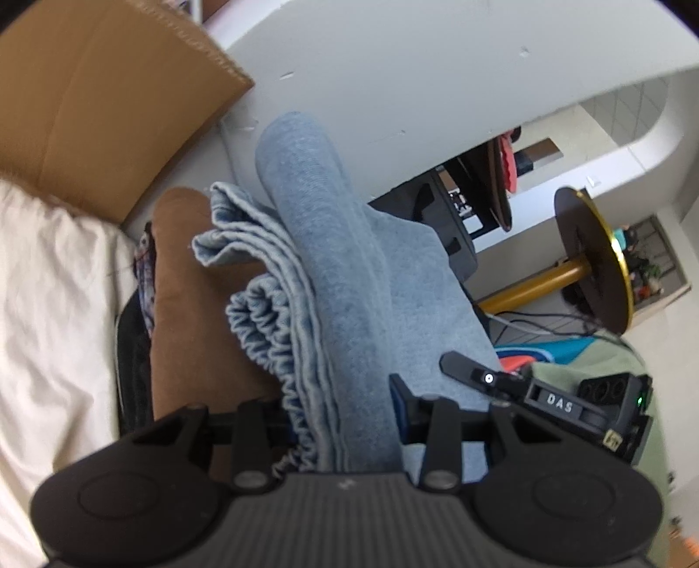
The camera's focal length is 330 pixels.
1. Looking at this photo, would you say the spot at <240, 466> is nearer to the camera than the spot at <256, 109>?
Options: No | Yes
Yes
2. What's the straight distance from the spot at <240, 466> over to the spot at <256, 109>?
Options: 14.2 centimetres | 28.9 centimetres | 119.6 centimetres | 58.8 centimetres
28.9 centimetres
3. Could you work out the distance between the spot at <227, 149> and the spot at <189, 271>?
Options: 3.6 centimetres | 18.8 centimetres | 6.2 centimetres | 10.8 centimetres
18.8 centimetres
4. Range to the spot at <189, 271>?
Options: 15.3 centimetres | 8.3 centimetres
15.3 centimetres
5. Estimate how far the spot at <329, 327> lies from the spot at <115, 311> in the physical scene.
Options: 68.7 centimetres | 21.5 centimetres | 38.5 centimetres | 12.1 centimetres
21.5 centimetres
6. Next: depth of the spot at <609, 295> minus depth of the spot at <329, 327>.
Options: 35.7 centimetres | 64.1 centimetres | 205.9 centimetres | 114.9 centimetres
64.1 centimetres
